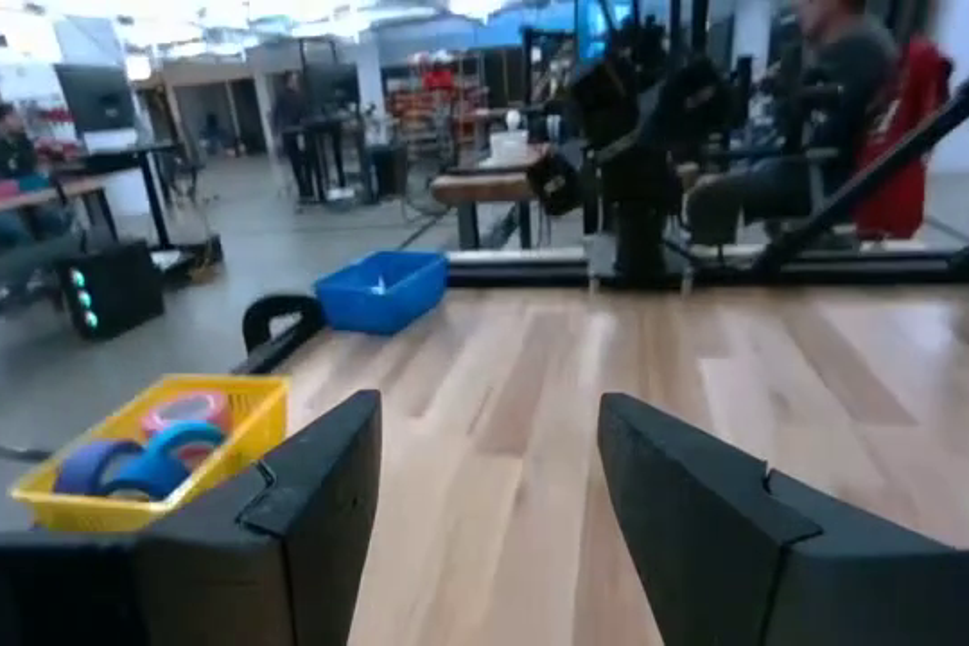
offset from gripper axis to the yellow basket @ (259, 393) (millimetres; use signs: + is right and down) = (-149, 142)
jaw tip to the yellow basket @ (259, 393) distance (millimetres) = 365
